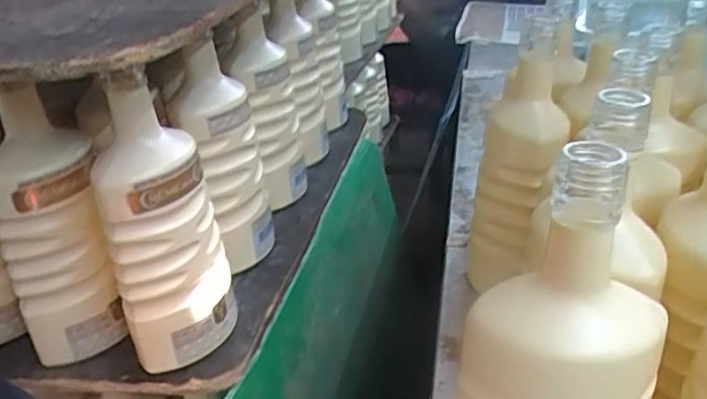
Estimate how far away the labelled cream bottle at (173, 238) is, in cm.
47.9
